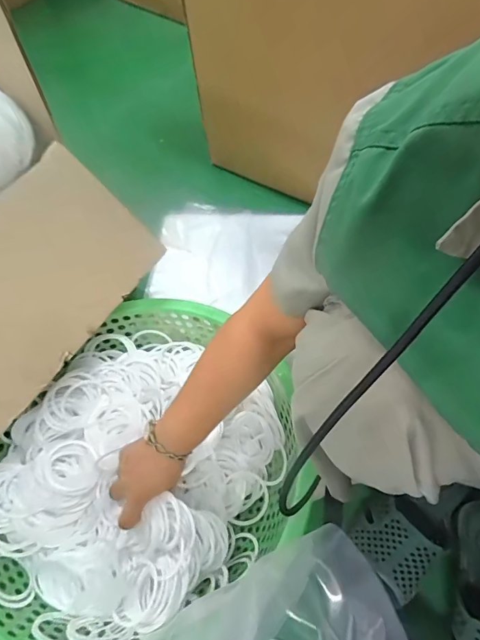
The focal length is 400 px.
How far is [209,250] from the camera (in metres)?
0.80

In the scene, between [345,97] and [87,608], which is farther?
[345,97]

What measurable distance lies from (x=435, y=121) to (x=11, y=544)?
585 millimetres

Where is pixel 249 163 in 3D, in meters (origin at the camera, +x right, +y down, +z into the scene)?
(0.027, -0.392, 1.014)

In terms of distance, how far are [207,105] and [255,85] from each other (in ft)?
0.37

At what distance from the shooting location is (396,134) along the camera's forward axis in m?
0.20

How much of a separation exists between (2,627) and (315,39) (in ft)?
3.42

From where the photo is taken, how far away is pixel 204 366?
41.3 centimetres

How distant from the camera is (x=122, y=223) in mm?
544

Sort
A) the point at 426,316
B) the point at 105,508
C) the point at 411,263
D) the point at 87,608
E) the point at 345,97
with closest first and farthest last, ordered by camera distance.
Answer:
the point at 426,316, the point at 411,263, the point at 87,608, the point at 105,508, the point at 345,97

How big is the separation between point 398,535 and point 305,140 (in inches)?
35.95

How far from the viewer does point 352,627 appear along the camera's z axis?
233 mm

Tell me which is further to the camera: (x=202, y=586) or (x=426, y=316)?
(x=202, y=586)

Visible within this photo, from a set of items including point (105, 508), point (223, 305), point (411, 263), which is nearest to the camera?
point (411, 263)

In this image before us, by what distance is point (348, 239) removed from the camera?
0.679 ft

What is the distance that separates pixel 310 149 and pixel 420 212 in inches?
37.68

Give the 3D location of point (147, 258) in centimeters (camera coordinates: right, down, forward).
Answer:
(-12.7, -8.4, 56.1)

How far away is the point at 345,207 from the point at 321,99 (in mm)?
882

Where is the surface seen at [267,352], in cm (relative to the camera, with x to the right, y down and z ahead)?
(2.8, 3.4, 39.4)

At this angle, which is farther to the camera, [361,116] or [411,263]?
[361,116]

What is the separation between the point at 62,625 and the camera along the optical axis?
450 mm

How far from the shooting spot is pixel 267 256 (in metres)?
0.79

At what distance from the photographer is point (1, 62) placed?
537 millimetres
